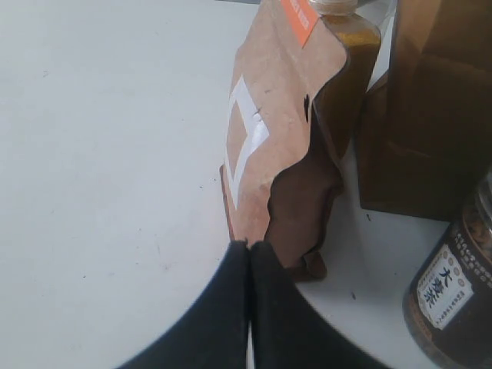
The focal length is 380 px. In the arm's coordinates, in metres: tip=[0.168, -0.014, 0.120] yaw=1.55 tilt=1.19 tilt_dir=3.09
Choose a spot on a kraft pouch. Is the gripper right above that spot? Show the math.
Kraft pouch: pixel (277, 131)
Spot straight below the gripper: below the image
Error right in the image: about 0.014 m
Error up in the image: about 0.083 m
Image right, in the arm's axes = (cos(yaw), sin(yaw)) = (cos(1.55), sin(1.55)) = (0.021, 1.000)
Image up, in the arm's axes = (-sin(yaw), cos(yaw)) = (-1.000, 0.021)
Move = error right * image right + error up * image up = 0.014 * (0.021, 1.000) + 0.083 * (-1.000, 0.021) = (-0.083, 0.016) m
New position = tip + move = (0.168, -0.014) + (-0.083, 0.016) = (0.085, 0.002) m
Length of the move = sqrt((-0.083)^2 + 0.016^2) = 0.085 m
Lined up (within 0.02 m)? 0.085 >= 0.02, so no
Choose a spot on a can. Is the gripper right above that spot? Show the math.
Can: pixel (453, 300)
Spot straight below the gripper: below the image
Error right in the image: about 0.116 m
Error up in the image: about 0.035 m
Image right, in the arm's axes = (cos(yaw), sin(yaw)) = (cos(1.55), sin(1.55)) = (0.021, 1.000)
Image up, in the arm's axes = (-sin(yaw), cos(yaw)) = (-1.000, 0.021)
Move = error right * image right + error up * image up = 0.116 * (0.021, 1.000) + 0.035 * (-1.000, 0.021) = (-0.033, 0.117) m
New position = tip + move = (0.168, -0.014) + (-0.033, 0.117) = (0.135, 0.103) m
Length of the move = sqrt((-0.033)^2 + 0.117^2) = 0.122 m
Lined up (within 0.02 m)? 0.122 >= 0.02, so no
